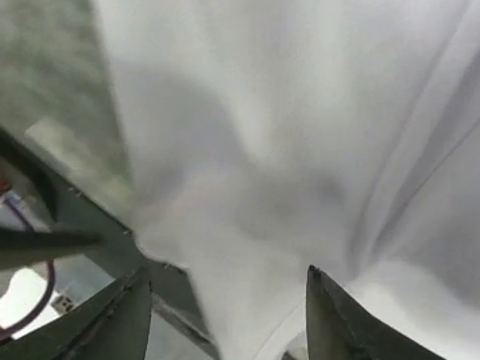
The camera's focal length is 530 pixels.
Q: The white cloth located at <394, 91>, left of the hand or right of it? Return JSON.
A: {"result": "right"}
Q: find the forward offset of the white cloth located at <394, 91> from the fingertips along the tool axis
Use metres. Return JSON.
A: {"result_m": 0.011}
